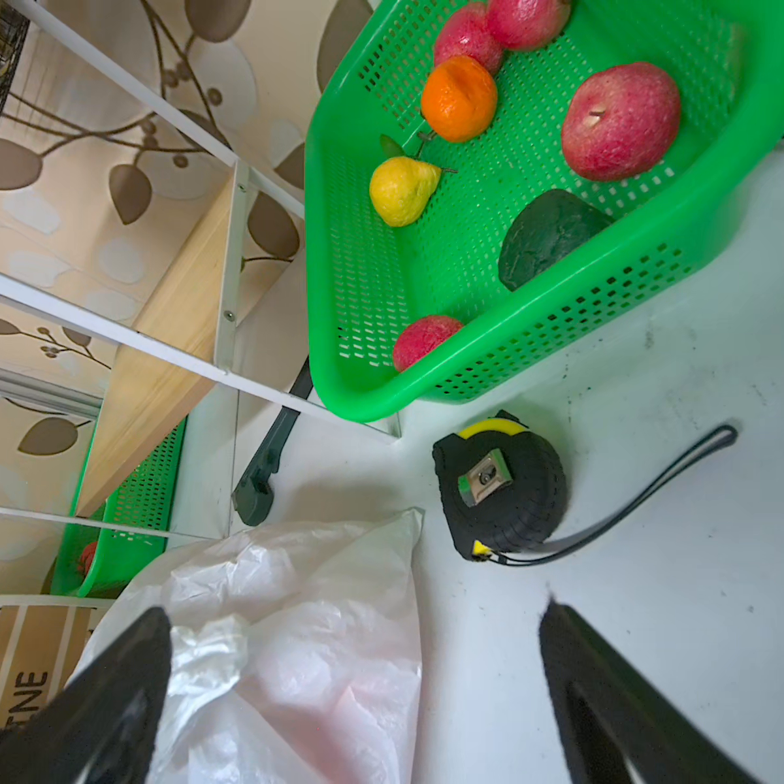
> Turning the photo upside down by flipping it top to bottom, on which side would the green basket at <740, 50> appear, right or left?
right
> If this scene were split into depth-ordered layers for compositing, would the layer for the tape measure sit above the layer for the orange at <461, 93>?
yes
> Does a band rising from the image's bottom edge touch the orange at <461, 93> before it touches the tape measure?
no
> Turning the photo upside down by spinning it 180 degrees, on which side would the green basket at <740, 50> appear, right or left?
left
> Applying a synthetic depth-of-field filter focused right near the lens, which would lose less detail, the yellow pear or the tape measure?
the tape measure
